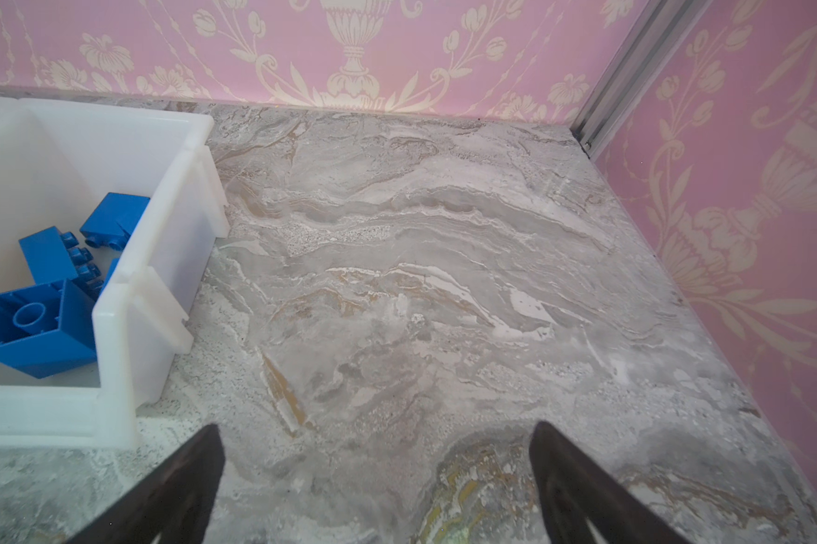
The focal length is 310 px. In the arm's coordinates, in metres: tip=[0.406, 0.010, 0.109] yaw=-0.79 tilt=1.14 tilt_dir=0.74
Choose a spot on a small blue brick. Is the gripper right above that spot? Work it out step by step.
Small blue brick: at (39, 328)
Going straight down, the gripper lands at: (356, 480)
Offset right in the image: about -0.167 m
Offset up in the image: about 0.059 m
Image right, in the arm's axes = (cos(yaw), sin(yaw)) = (cos(-0.79), sin(-0.79)) = (0.704, -0.710)
Image up, in the arm's axes = (-sin(yaw), cos(yaw)) = (0.710, 0.704)
Move = offset right * image right + offset up * image up = -0.167 * (0.704, -0.710) + 0.059 * (0.710, 0.704) = (-0.076, 0.160) m
Goal = tip + move = (0.406, 0.010) + (-0.076, 0.160) = (0.330, 0.170) m
Length of the move = sqrt((-0.076)^2 + 0.160^2) = 0.177 m
Lined up (within 0.02 m)? 0.177 >= 0.02, so no
